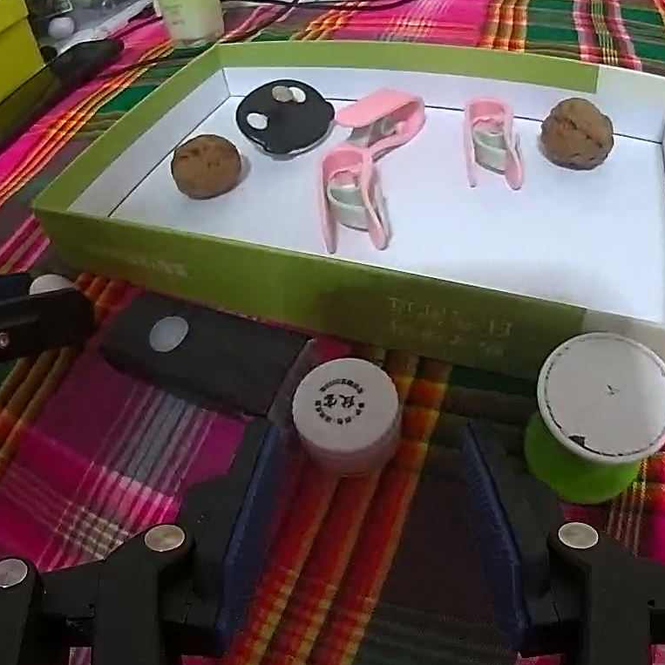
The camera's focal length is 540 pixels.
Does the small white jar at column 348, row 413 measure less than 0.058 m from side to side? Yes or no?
Yes
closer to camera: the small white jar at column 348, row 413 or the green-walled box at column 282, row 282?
small white jar
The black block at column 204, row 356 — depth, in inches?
5.7
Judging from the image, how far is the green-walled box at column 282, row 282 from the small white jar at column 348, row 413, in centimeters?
4.6
